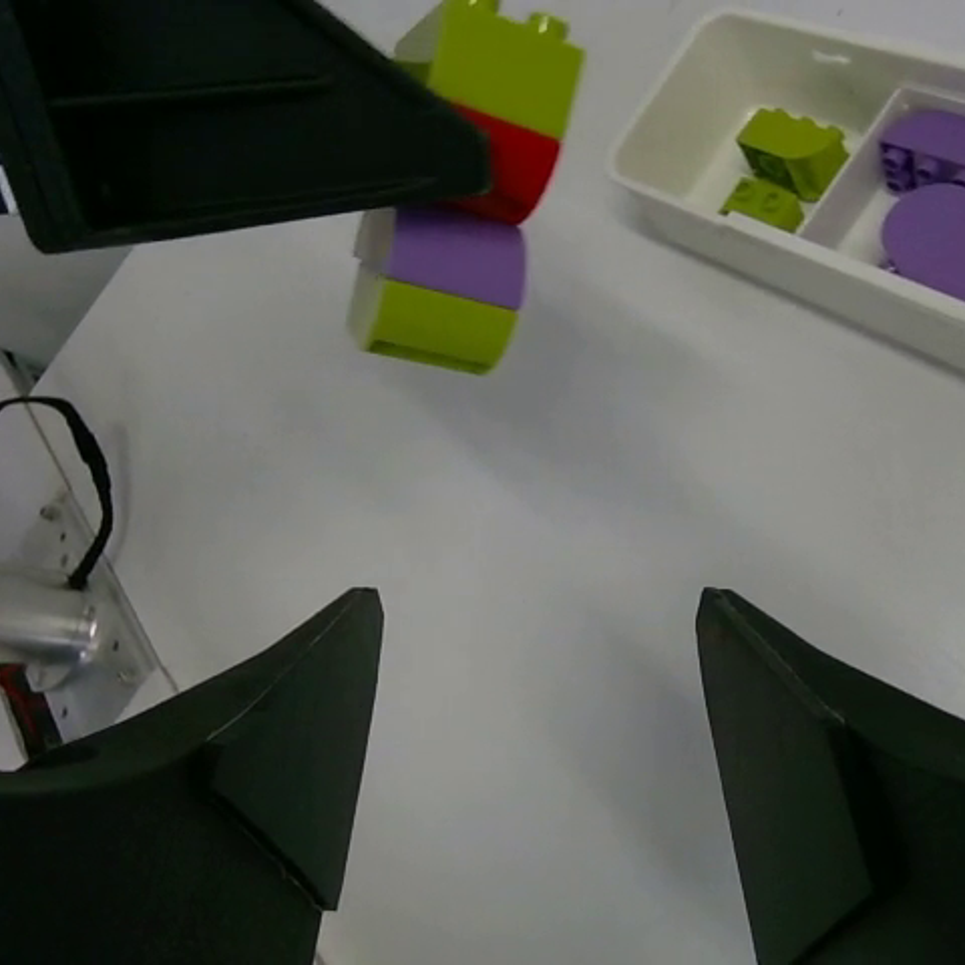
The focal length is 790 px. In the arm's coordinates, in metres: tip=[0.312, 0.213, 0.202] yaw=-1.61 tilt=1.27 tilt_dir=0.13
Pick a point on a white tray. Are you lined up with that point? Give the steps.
White tray: pixel (742, 61)
Where the gripper would land if it went straight down: (784, 708)
Gap right in the image ≈ 0.025 m (as if seen from straight overhead; perspective puts the point's pixel left of the landing spot)
Gap up in the image ≈ 0.303 m
Image right, in the arm's axes = (cos(yaw), sin(yaw)) = (cos(-1.61), sin(-1.61)) = (-0.039, -0.999)
Image up, in the arm's axes = (-sin(yaw), cos(yaw)) = (0.999, -0.039)
Move = gap right × image right + gap up × image up = 0.025 × (-0.039, -0.999) + 0.303 × (0.999, -0.039) = (0.302, -0.037) m
Goal = tip + move = (0.312, 0.213) + (0.302, -0.037) = (0.614, 0.176) m
Length of the move = √(0.302² + (-0.037)²) = 0.304 m
Lined up (within 0.02 m)? 0.304 ≥ 0.02, so no
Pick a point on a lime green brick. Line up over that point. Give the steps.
Lime green brick: pixel (791, 151)
Where the gripper would land if it went straight down: (784, 708)
Gap right in the image ≈ 0.041 m
Gap up in the image ≈ 0.240 m
Image right, in the arm's axes = (cos(yaw), sin(yaw)) = (cos(-1.61), sin(-1.61)) = (-0.039, -0.999)
Image up, in the arm's axes = (-sin(yaw), cos(yaw)) = (0.999, -0.039)
Move = gap right × image right + gap up × image up = 0.041 × (-0.039, -0.999) + 0.240 × (0.999, -0.039) = (0.238, -0.050) m
Goal = tip + move = (0.312, 0.213) + (0.238, -0.050) = (0.550, 0.163) m
Length of the move = √(0.238² + (-0.050)²) = 0.243 m
Lined up before the move (within 0.02 m)? 0.243 ≥ 0.02, so no
